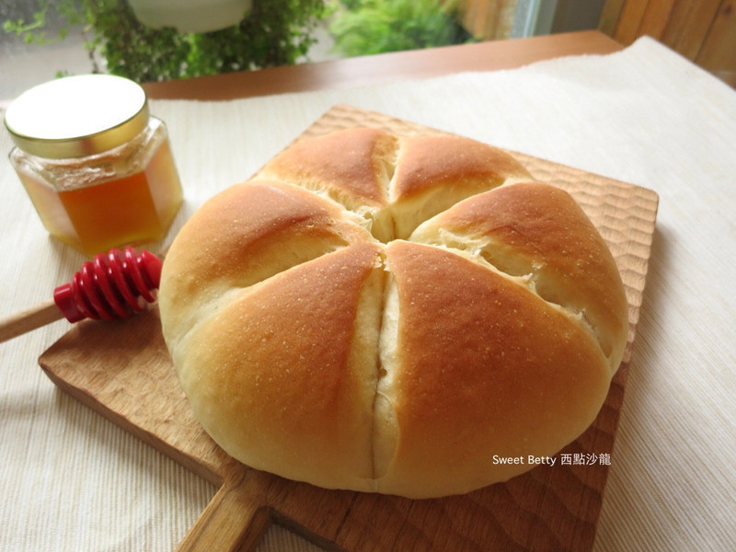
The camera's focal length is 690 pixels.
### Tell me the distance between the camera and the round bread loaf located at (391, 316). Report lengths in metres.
About 0.290 meters.

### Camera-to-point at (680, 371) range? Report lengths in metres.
About 0.361 meters.

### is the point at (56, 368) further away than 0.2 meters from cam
Yes.

